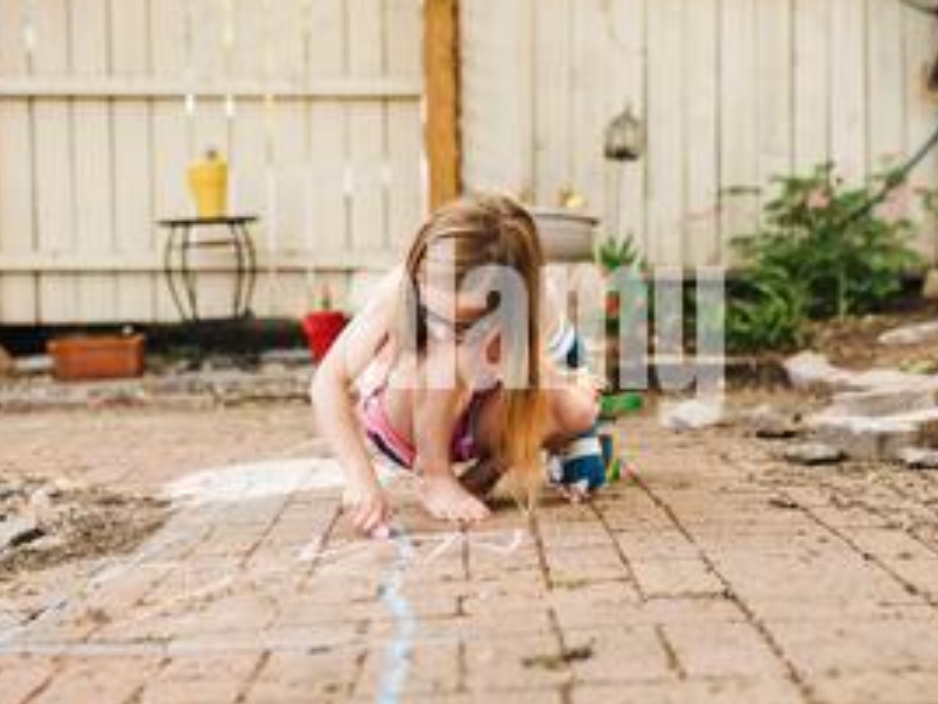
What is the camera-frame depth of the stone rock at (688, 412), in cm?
484.4
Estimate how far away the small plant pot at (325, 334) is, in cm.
544.9
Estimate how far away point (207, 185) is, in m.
6.039
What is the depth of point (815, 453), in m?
3.806
